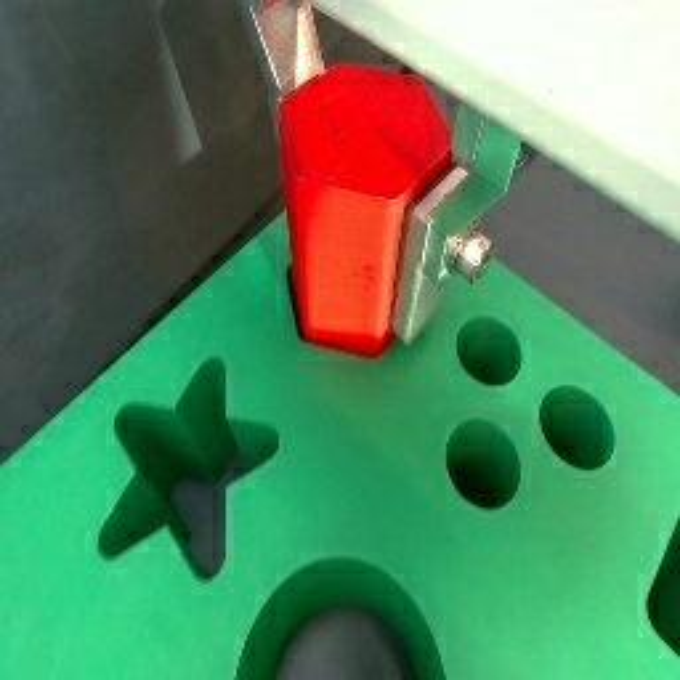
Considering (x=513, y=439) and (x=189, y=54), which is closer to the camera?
(x=513, y=439)

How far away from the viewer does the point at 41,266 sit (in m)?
0.186

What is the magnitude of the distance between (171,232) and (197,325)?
8.1 centimetres

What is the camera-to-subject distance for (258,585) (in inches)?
4.45

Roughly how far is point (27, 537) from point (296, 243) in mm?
104

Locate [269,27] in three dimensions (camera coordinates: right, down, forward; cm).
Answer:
(-1.8, -6.8, 11.9)

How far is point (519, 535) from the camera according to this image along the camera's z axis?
0.114m

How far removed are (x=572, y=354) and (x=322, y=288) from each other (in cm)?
8.6

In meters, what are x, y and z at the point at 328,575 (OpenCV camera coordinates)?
(-0.001, 0.052, 0.125)

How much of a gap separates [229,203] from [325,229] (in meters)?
0.136

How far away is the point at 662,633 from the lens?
0.140 meters

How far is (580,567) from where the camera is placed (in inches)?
4.32

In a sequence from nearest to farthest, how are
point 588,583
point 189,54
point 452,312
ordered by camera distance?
point 588,583, point 452,312, point 189,54

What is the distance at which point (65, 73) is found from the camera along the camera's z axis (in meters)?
0.191

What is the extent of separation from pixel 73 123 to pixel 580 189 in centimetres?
27.5

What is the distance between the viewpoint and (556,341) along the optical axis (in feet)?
0.465

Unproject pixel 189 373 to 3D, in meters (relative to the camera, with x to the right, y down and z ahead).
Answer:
(-0.050, 0.008, 0.145)

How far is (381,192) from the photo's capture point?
10.5 cm

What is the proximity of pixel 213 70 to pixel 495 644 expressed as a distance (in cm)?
23.6

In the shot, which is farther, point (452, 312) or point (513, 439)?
point (452, 312)

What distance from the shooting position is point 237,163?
236mm

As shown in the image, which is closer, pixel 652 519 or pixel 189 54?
pixel 652 519

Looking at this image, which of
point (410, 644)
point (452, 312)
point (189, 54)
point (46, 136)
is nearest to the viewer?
point (410, 644)
